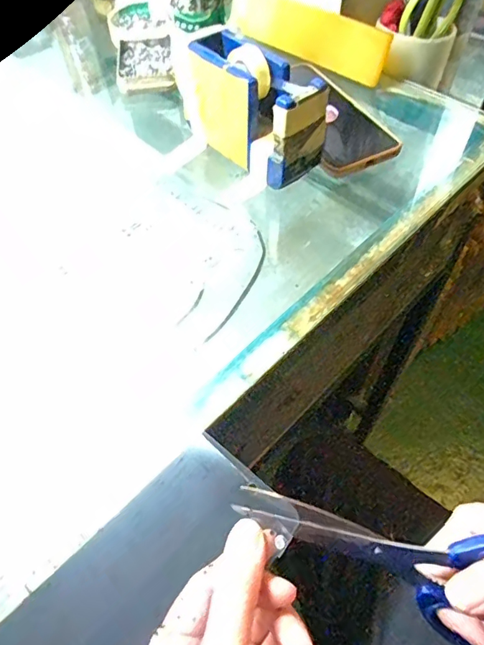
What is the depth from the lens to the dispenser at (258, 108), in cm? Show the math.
Opposite edges: (188, 44), (318, 163)
True size across the line of sight ≈ 14.7 cm
Size in the image = √((318 - 188)² + (163 - 44)²) = 176 px
Focal length ≈ 480 px
Distance from the camera = focal length × true size / size in the image = 480 × 14.7 / 176 = 40.1 cm
